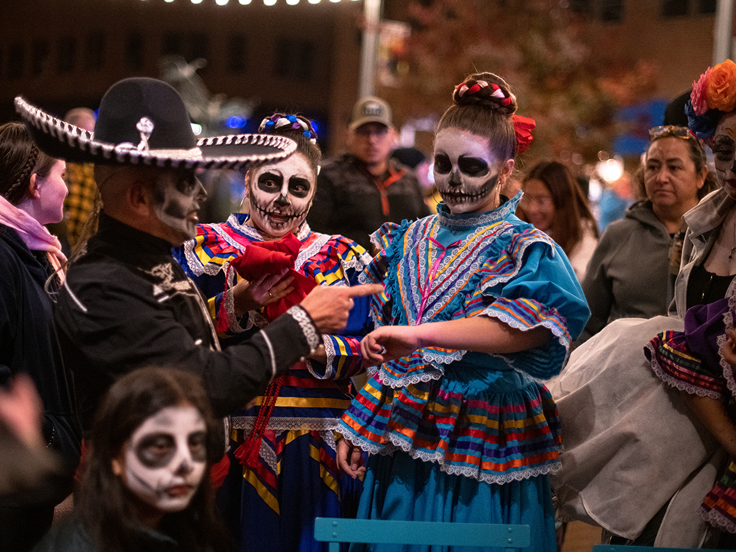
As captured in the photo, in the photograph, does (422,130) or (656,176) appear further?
(422,130)

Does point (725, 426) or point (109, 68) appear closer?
point (725, 426)

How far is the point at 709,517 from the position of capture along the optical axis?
2374mm

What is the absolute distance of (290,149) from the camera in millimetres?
2270

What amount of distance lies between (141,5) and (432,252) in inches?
880

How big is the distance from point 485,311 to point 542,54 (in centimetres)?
1346

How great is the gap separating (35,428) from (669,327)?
1972 millimetres

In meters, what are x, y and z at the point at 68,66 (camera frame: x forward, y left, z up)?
(20.75, 7.16, 5.02)

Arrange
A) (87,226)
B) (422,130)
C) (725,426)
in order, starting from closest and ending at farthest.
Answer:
(725,426) < (87,226) < (422,130)

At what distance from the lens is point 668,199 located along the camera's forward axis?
12.5 feet

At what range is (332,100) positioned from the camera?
76.1 feet

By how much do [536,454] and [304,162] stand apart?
1234 millimetres

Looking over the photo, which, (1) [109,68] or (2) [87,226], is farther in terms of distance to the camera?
(1) [109,68]

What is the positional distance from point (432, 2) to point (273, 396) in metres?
17.4

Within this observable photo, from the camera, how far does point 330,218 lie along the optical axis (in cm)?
528

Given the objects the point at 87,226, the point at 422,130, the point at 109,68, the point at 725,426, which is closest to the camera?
the point at 725,426

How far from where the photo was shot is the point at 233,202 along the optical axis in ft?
40.2

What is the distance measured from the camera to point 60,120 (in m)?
2.02

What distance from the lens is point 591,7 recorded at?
17179 mm

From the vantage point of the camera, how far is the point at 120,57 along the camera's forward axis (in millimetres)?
21911

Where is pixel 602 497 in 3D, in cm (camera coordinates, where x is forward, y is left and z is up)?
(259, -70, -66)

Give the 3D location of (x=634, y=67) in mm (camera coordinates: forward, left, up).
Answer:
(16464, -5011, 3915)

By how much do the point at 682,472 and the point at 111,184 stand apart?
5.81ft
